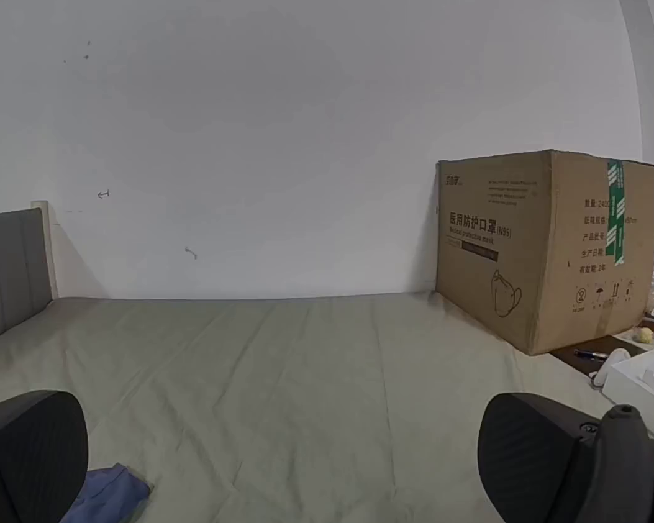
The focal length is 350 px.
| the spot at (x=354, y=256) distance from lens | 131.4 centimetres. |
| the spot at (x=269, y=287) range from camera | 128.6 centimetres. |
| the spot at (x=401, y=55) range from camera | 118.2 centimetres. |
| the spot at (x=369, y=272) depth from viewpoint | 133.6 centimetres. |
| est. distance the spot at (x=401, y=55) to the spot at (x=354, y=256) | 79.3 centimetres. |
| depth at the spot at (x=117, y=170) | 110.6 centimetres. |
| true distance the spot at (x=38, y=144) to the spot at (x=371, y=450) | 149.8 centimetres. |
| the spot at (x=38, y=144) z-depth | 101.8 centimetres. |
